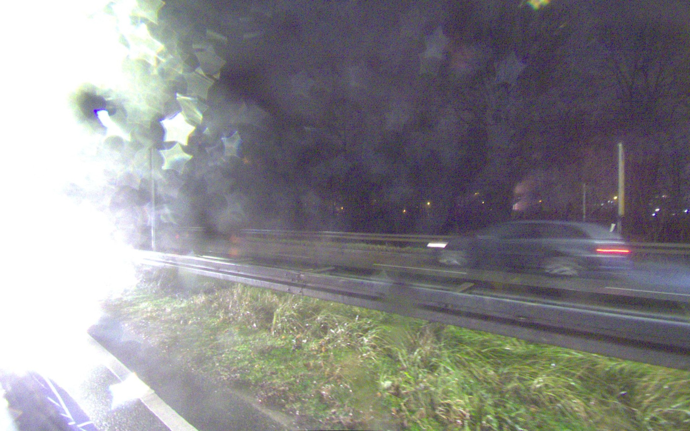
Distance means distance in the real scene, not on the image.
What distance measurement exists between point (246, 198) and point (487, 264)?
27.1 metres

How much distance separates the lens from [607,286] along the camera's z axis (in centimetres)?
824

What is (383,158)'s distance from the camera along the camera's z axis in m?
36.4

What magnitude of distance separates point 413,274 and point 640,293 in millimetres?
4886

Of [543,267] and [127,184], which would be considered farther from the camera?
[127,184]

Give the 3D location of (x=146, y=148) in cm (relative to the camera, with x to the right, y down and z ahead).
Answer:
(-441, -147, 820)

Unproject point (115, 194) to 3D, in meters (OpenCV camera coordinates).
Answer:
(-31.28, -2.67, 50.13)

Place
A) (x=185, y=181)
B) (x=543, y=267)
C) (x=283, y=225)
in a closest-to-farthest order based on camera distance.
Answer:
(x=543, y=267)
(x=283, y=225)
(x=185, y=181)

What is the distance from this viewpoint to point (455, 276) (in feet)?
28.8

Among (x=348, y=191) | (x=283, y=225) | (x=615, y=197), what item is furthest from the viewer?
(x=348, y=191)

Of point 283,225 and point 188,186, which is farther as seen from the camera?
point 188,186

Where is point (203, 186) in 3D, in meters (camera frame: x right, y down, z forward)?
(-12.95, -2.53, 34.13)

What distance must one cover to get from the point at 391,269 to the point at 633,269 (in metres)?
5.53

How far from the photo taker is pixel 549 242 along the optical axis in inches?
358

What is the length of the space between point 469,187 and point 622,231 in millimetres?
24506

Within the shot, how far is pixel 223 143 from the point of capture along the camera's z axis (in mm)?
62295

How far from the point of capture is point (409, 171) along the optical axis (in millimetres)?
33717

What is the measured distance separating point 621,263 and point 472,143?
19544mm

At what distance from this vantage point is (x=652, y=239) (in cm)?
797

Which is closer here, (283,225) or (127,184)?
(283,225)

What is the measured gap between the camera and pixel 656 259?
7851 mm

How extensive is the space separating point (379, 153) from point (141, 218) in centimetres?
3603

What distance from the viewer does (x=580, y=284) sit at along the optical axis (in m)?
8.56
